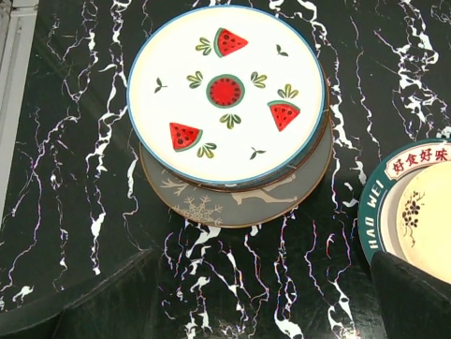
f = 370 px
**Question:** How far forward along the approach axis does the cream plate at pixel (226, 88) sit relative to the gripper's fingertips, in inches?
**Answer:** 10.9 in or so.

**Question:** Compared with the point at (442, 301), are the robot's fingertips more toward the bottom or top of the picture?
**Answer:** The robot's fingertips are nearer the top of the picture than the point at (442, 301).

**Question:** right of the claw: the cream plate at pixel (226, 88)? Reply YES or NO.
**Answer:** NO

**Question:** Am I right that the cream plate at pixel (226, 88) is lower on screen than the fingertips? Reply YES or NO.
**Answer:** NO.

